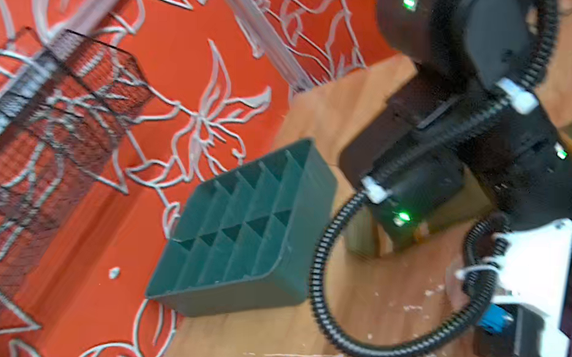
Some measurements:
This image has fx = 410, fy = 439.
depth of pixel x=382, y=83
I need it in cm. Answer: I'd say 76.4 centimetres.
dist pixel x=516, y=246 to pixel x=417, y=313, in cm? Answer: It's about 18.5 centimetres.
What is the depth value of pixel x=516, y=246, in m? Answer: Approximately 0.265 metres.
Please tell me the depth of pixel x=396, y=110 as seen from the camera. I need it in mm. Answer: I'd estimate 268 millimetres.
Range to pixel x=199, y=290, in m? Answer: 0.587 metres or so.
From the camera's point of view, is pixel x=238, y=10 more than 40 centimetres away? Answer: Yep
